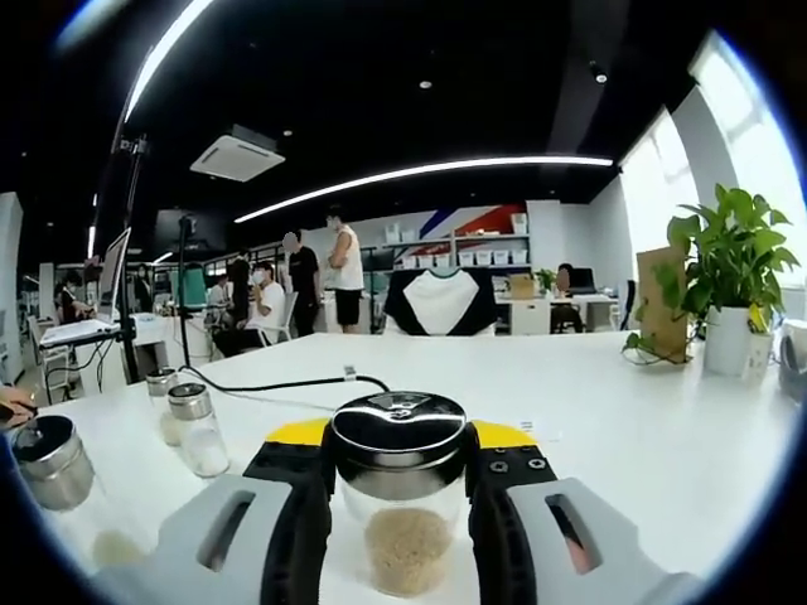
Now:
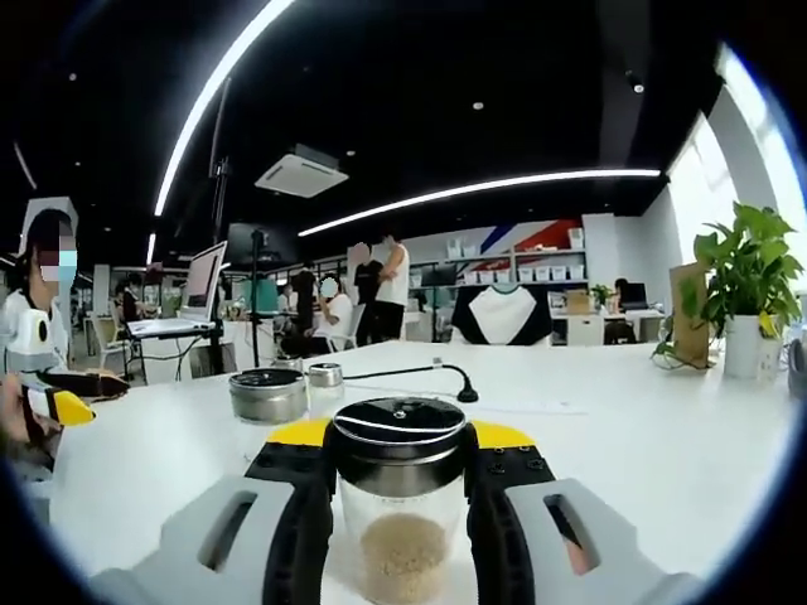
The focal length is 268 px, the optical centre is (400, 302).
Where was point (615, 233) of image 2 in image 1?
[561, 219]
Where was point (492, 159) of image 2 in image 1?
[435, 142]
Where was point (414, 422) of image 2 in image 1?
on the gripper
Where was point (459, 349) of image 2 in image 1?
[395, 341]
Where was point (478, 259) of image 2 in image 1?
[417, 243]
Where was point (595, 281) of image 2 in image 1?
[539, 266]
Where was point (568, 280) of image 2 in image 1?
[510, 264]
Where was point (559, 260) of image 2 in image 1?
[501, 244]
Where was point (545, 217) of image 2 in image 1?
[488, 202]
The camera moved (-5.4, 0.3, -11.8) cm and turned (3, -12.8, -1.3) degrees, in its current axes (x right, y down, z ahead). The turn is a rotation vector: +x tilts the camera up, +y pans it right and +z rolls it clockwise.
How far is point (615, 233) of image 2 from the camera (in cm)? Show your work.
Match in image 1: (561, 219)
Lens distortion: too large to triangulate
Depth by eye ≈ 345.6 cm
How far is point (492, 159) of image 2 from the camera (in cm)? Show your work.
Match in image 1: (435, 142)
Lens distortion: too large to triangulate
Depth by eye ≈ 294.4 cm
